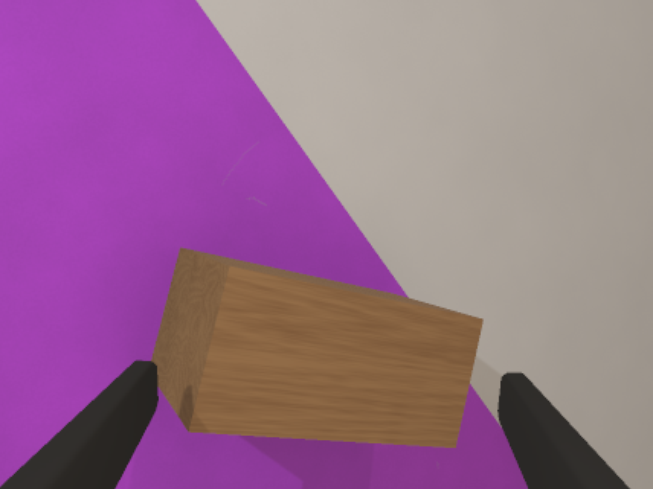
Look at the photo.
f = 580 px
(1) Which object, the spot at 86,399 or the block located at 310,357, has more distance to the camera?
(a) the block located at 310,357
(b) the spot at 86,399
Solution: b
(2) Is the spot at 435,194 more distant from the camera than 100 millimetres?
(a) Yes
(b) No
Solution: a
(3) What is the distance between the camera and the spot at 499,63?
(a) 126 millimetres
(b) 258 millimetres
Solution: b
